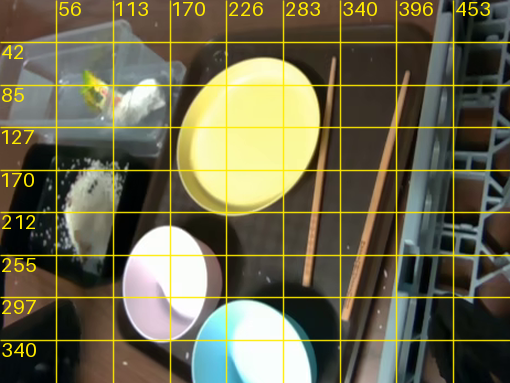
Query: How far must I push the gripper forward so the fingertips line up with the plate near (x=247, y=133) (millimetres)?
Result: 339 millimeters.
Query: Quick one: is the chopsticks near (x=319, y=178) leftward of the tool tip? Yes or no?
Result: No.
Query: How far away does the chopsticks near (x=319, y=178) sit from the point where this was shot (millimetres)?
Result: 357 millimeters.
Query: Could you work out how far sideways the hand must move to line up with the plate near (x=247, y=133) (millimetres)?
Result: 4 millimeters left.
